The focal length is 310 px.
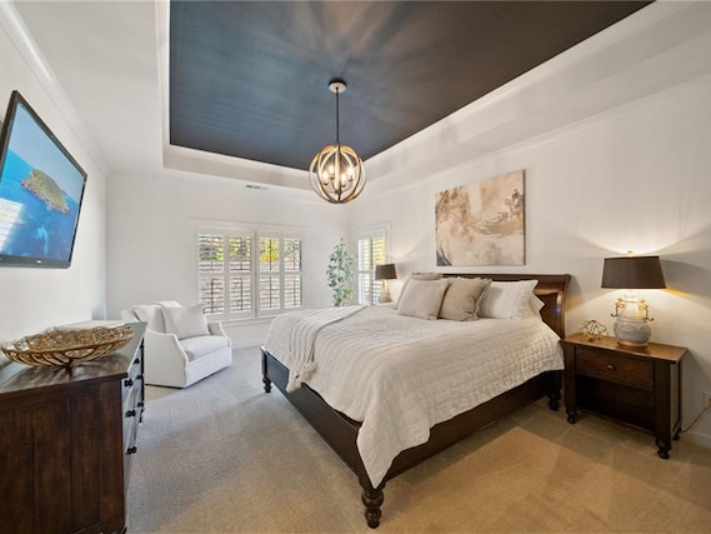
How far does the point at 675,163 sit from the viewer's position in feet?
8.10

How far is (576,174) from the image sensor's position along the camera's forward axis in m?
3.06

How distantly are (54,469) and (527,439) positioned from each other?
290cm

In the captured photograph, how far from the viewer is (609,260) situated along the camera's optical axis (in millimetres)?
2510

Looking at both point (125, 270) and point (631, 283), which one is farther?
point (125, 270)

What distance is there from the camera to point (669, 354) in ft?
7.35

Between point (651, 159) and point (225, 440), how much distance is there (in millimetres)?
4169

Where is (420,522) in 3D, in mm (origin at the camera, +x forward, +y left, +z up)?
(1641, -346, -1363)

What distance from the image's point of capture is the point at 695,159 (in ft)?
7.81

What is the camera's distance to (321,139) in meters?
3.94

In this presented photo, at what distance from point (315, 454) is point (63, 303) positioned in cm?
233

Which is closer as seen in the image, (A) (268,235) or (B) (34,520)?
(B) (34,520)

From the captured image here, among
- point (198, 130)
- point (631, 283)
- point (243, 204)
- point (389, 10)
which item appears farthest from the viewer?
point (243, 204)

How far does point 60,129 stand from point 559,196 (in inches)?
178

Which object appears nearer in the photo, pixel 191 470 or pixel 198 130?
pixel 191 470

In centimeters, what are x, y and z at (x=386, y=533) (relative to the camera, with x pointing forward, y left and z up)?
(157, -16, -136)

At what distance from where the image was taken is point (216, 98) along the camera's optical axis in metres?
2.94

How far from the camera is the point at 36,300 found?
1966 mm

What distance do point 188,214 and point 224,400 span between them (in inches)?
117

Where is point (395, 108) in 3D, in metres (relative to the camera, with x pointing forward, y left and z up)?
(3.21, -0.42, 1.66)

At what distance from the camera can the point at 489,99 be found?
3.04 metres

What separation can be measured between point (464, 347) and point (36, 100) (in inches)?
130

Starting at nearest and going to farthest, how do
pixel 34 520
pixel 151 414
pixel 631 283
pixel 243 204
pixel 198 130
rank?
1. pixel 34 520
2. pixel 631 283
3. pixel 151 414
4. pixel 198 130
5. pixel 243 204
